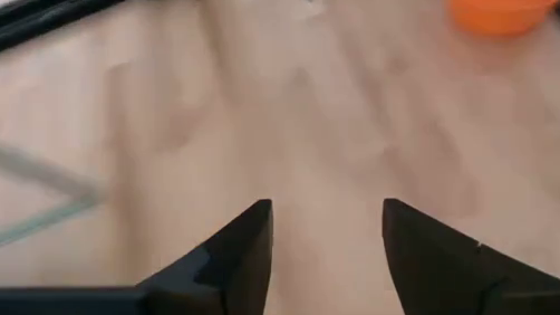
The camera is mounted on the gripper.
Let me know the depth of the spot at pixel (185, 111). (in metres) Tell me briefly.
Around 0.405 m.
closer one? the spot at pixel (485, 211) / the spot at pixel (87, 275)
Tell me briefly.
Closer: the spot at pixel (485, 211)
ok so the spot at pixel (23, 39) and the spot at pixel (398, 129), which one is further away from the camera in this shot
Tell me briefly.
The spot at pixel (23, 39), I'd say.
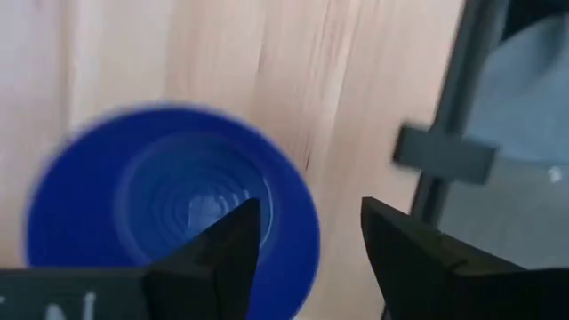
Let me know the depth of the spot at pixel (41, 100). (in metres) Tell me briefly.
Around 0.147 m.
ok so the spot at pixel (217, 241) and the spot at pixel (13, 204), which one is further away from the camera in this shot
Tell me briefly.
The spot at pixel (13, 204), I'd say.
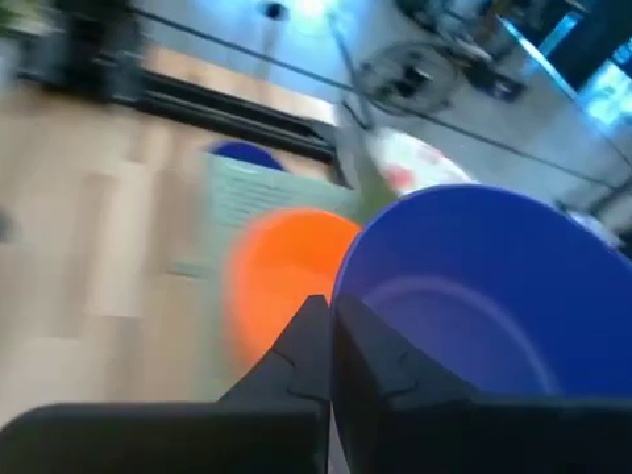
Let me know the depth of the spot at pixel (536, 134). (in metres) Tell me briefly.
Around 3.657 m.
ok so the spot at pixel (190, 245) and the spot at pixel (535, 273), which one is further away from the camera in this shot
Tell me briefly.
The spot at pixel (190, 245), I'd say.
